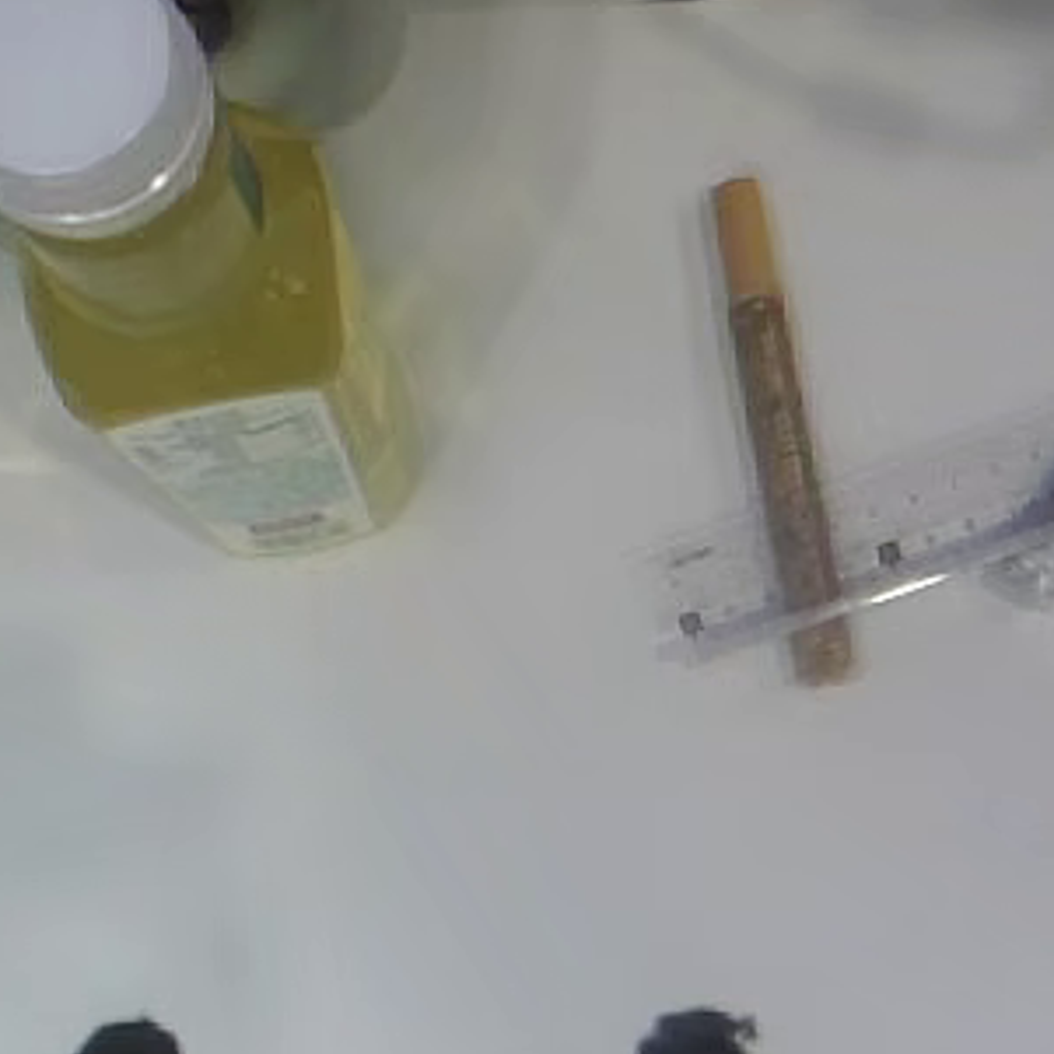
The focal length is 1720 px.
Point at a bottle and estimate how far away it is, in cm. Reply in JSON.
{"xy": [194, 285], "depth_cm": 29.2}
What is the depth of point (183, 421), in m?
0.327
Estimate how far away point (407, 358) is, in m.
0.450
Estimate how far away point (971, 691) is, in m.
0.417
